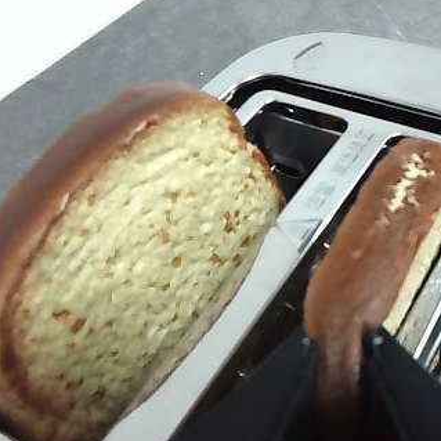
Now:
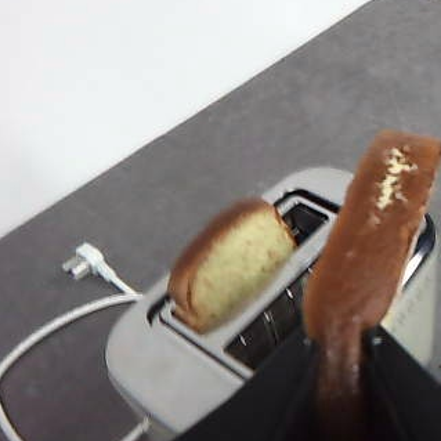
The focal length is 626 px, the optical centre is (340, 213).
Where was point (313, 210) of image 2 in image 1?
[304, 113]
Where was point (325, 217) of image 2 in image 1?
[333, 127]
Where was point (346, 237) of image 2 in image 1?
moved
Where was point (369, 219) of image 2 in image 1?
moved
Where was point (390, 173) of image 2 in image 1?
moved
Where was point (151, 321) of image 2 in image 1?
out of view
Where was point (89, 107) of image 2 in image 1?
out of view
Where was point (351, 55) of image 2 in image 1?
out of view
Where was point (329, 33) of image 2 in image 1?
out of view
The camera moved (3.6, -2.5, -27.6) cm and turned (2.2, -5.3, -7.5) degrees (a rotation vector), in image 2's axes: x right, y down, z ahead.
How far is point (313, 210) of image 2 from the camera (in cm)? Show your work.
Same point in image 1: (304, 113)
Lens distortion: small
With the camera's turn undone = (304, 113) rotated by (-2.2, 5.3, 7.5) degrees = (374, 137)
Parallax in y = 137 − 210 = -73 px
Pixels from centre = 137 − 213 = -76 px
Depth = (focal length × move down − pixels from centre × move ahead) ÷ parallax = (626 × (-2.5) − (-76) × (-27.6)) ÷ (-73) = (-1565 − 2097.6) ÷ (-73) = -3662.6 ÷ (-73) = 50.2 cm
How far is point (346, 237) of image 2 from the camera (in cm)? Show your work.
Same point in image 1: it moved, so can't triangulate
Estimated depth ≈ 12.4 cm
